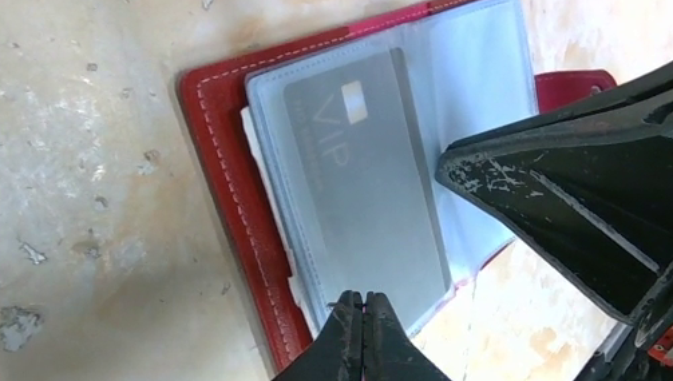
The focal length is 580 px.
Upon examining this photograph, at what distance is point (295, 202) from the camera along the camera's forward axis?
153 mm

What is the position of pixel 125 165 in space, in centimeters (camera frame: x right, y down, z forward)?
(-4.6, -0.5, 13.0)

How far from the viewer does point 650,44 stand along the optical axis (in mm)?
379

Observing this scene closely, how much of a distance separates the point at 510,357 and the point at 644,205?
12.3 cm

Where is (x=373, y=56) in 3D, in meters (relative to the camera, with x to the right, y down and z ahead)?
(0.011, -0.039, 0.173)

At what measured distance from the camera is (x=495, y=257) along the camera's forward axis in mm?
246

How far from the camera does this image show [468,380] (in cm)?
23.4

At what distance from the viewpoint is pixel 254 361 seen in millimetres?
156

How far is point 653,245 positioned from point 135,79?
14.2cm

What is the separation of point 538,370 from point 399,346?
209 mm

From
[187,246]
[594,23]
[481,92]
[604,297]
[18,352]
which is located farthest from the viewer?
[594,23]

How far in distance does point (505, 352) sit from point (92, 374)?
0.609 ft

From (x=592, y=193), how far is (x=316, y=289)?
8.6cm

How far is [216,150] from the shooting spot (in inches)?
5.56

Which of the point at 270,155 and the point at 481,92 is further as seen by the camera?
the point at 481,92

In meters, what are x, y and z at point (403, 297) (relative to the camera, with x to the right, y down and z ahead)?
(0.022, 0.035, 0.186)

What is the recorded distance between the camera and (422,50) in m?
0.189

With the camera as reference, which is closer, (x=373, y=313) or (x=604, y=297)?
(x=373, y=313)

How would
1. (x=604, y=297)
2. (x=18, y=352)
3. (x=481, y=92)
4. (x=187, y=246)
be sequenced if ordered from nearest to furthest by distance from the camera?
(x=18, y=352) < (x=187, y=246) < (x=604, y=297) < (x=481, y=92)

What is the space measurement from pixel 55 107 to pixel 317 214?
0.069m

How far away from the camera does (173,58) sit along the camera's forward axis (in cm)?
13.7

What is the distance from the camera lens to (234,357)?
0.151 metres

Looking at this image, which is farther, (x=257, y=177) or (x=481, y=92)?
(x=481, y=92)
